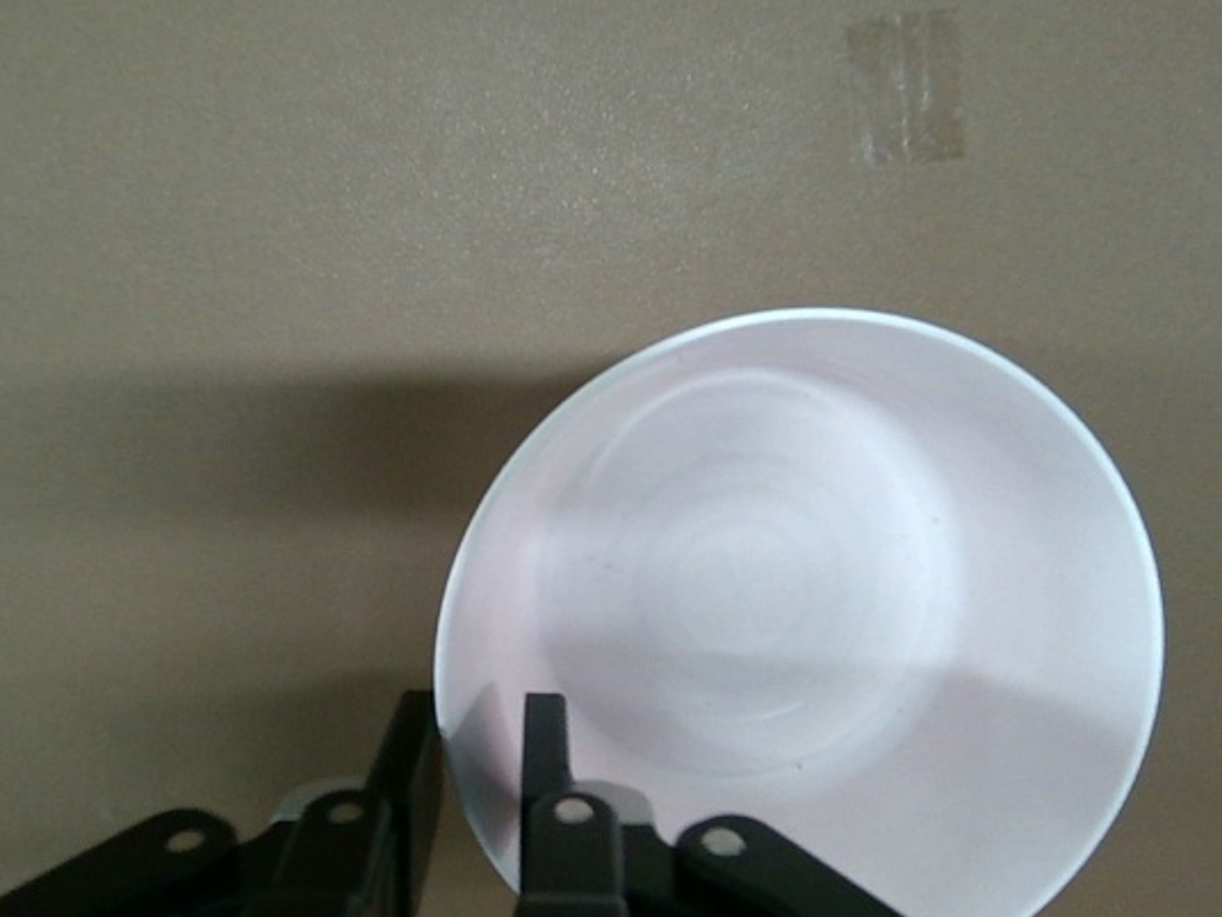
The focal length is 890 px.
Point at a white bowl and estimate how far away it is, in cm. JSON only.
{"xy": [826, 571], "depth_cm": 17.4}
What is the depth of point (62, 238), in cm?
17.3
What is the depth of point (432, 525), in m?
0.183
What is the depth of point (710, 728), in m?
0.177
